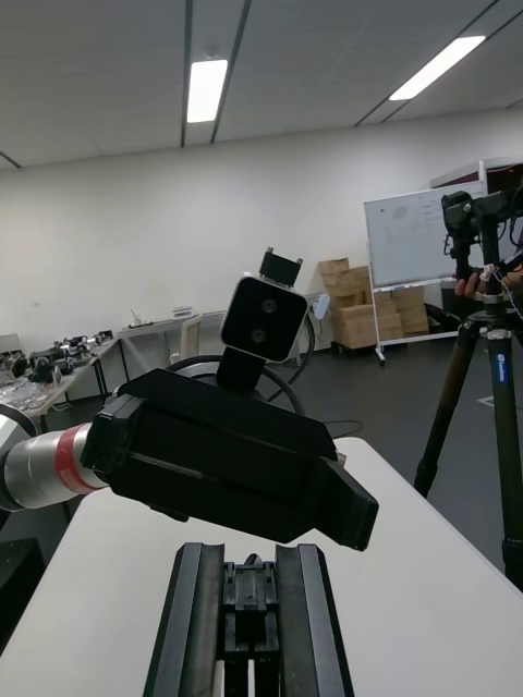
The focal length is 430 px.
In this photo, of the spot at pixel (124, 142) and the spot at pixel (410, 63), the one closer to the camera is the spot at pixel (410, 63).
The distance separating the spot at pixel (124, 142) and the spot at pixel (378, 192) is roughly 2.89 meters.
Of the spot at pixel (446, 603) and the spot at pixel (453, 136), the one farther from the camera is the spot at pixel (453, 136).
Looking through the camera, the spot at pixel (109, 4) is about 2.35 meters away.
